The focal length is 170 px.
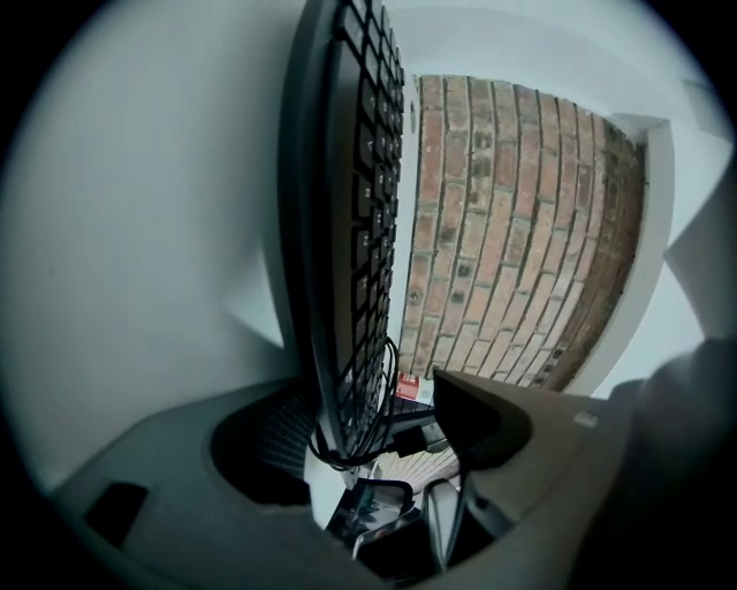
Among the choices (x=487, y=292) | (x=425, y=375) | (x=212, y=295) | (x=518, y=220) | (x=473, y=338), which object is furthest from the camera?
(x=425, y=375)

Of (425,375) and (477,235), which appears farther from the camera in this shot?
(425,375)

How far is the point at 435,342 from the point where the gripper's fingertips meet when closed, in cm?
54.1

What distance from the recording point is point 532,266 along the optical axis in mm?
385

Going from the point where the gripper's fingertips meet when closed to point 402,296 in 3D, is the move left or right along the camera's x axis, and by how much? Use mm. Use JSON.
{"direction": "right", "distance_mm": 82}

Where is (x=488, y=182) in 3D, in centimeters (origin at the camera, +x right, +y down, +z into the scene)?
(29.8, -28.4, 34.8)

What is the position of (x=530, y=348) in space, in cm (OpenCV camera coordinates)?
(55.9, 19.3, 47.2)

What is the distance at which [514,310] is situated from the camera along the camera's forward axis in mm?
450

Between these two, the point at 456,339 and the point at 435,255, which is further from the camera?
the point at 456,339

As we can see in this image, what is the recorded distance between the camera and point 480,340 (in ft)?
1.73

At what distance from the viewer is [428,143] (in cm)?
35.6

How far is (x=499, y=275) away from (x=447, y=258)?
0.528ft

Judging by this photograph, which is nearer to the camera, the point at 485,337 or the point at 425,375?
the point at 485,337

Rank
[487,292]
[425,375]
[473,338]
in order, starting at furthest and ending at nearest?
1. [425,375]
2. [473,338]
3. [487,292]

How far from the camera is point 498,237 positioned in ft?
1.30

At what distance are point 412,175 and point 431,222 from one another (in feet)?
0.45

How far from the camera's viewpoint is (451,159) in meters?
0.36

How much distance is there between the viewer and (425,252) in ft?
1.58

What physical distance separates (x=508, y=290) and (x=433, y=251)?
25.6cm

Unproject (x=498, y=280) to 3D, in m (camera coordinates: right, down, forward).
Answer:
(0.365, -0.039, 0.437)

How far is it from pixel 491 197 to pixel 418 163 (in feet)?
0.69

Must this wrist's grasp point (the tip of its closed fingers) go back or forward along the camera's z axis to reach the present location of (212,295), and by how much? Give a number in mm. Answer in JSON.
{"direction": "back", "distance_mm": 57}

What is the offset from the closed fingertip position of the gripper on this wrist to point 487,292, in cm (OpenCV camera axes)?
(33.7, -5.9, 35.1)

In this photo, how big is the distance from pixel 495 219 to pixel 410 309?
0.37 metres

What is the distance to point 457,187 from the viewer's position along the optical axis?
1.249ft

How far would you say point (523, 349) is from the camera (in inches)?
19.03

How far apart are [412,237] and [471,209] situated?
17.7 centimetres
